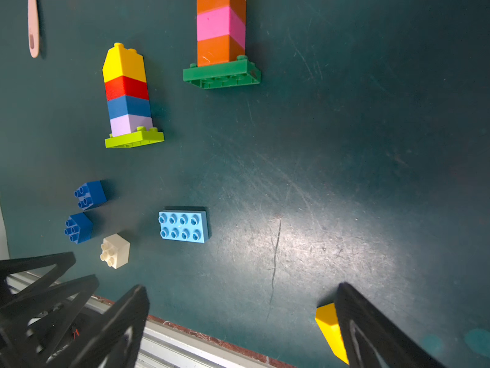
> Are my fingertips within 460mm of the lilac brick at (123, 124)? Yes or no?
Yes.
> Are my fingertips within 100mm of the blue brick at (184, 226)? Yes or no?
No.
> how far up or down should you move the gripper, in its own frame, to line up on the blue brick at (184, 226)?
63mm down.
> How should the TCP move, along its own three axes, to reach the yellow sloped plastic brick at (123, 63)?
125mm left, 94mm up, 188mm forward.
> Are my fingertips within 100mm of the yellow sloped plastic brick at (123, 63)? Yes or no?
No.
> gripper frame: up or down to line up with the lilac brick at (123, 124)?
Up.
